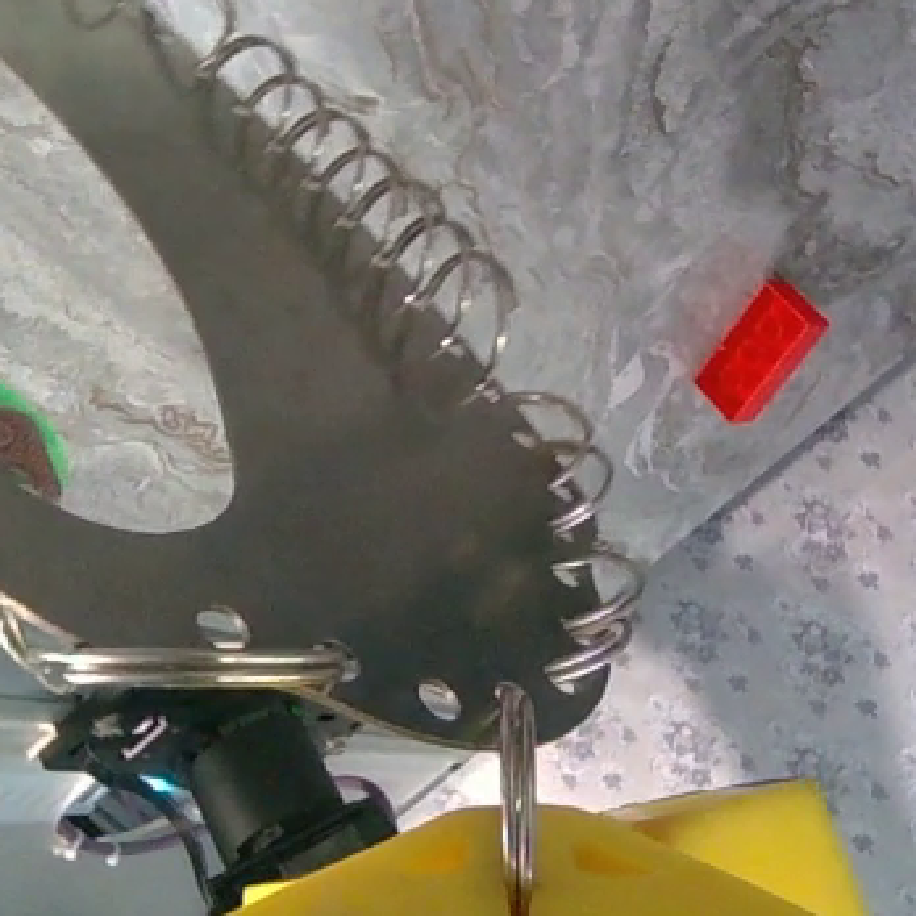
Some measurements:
Q1. How much further along its pointing direction must the tool tip go to reach the level of the chunky red block?
A1. 393 mm

Q2. Which way is the chunky red block from the gripper, left or right?
A2. right

